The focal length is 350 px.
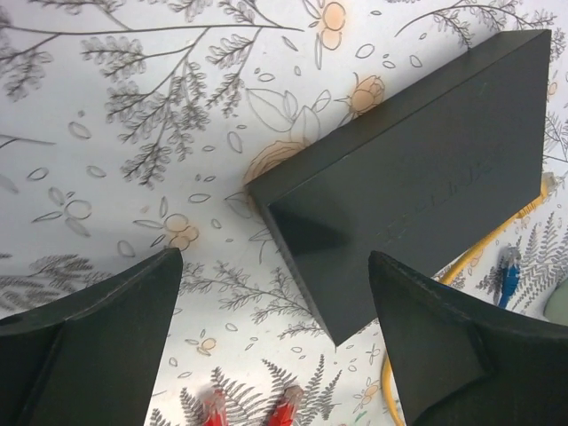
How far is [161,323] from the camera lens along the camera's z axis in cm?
12.7

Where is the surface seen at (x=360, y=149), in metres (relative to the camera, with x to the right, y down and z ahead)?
(0.034, -0.027, 0.141)

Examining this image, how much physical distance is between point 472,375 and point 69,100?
137 mm

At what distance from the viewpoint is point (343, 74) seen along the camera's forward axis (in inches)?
6.00

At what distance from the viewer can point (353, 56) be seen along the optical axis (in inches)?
5.95

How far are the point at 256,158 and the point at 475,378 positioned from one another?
111 millimetres

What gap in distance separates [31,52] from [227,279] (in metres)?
0.115

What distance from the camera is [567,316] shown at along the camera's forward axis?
13.01 inches

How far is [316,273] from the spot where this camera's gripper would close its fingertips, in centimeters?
2.2

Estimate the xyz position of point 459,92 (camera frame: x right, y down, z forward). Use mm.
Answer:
(80, -54, 152)

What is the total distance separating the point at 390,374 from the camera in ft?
0.885

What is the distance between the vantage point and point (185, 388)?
7.31 inches

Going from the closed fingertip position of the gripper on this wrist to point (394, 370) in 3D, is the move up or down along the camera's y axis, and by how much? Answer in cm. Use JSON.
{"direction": "down", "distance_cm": 3.5}

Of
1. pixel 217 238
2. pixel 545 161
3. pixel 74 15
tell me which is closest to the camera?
pixel 74 15

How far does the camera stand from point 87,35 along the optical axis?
10.9 cm

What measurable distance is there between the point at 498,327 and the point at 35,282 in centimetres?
15.1

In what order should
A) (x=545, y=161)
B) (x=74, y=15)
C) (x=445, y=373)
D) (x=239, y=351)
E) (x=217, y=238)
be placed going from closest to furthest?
(x=445, y=373) < (x=74, y=15) < (x=217, y=238) < (x=239, y=351) < (x=545, y=161)

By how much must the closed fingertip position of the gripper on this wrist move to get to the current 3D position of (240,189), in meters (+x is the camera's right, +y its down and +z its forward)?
(-0.015, -0.030, 0.004)

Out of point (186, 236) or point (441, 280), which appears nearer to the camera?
point (186, 236)

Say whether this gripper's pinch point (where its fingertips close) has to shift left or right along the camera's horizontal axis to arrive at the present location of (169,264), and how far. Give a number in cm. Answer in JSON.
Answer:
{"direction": "left", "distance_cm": 4.0}

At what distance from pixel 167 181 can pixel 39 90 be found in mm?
50

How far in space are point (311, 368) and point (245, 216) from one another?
12.4 cm

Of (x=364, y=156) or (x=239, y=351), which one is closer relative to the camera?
(x=364, y=156)

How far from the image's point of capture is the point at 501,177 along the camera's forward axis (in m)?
0.188

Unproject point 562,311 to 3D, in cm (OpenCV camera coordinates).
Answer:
(27.7, 9.2, 33.4)

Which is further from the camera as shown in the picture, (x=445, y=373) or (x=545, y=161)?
(x=545, y=161)

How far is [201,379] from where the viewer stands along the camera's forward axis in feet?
0.617
